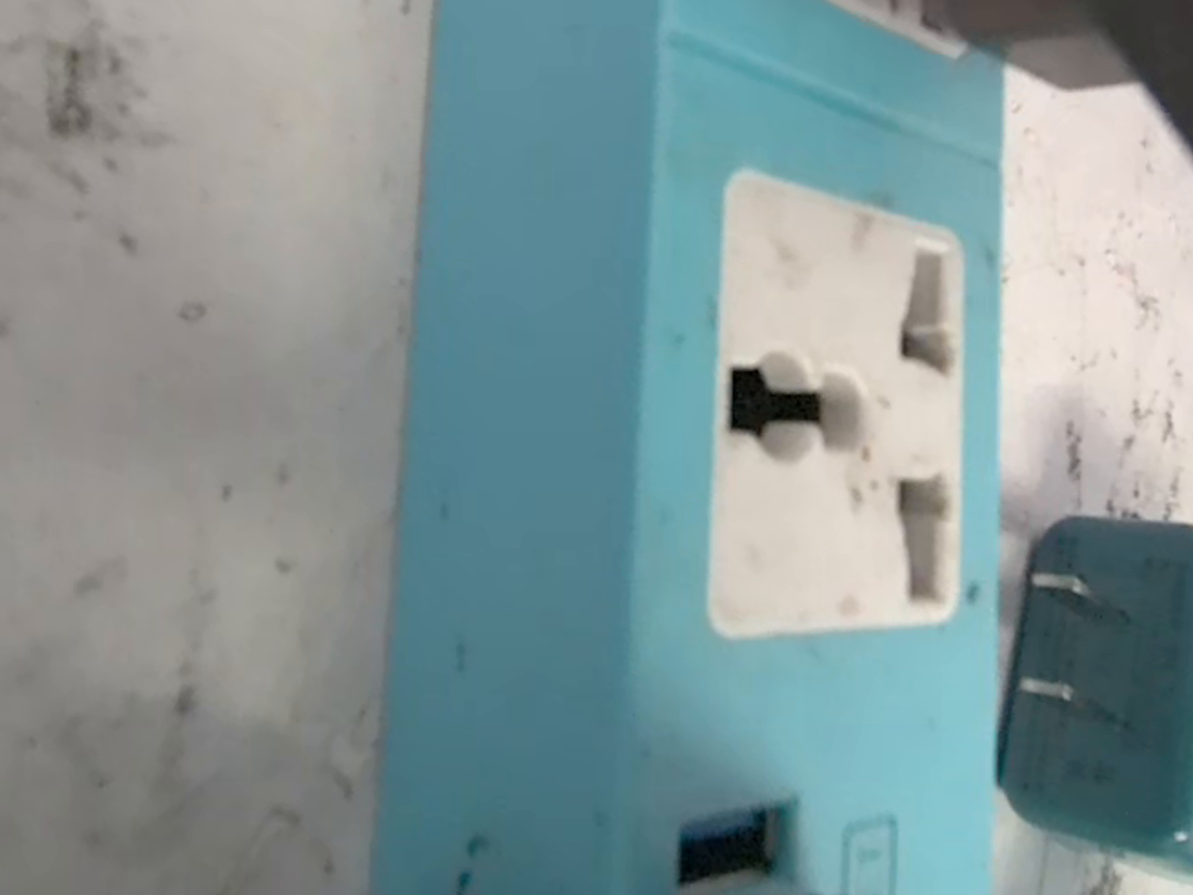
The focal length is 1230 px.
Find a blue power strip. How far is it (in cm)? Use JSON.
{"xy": [644, 775], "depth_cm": 8.7}
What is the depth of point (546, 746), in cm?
9.1
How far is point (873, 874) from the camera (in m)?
0.10
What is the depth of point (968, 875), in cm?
11.3
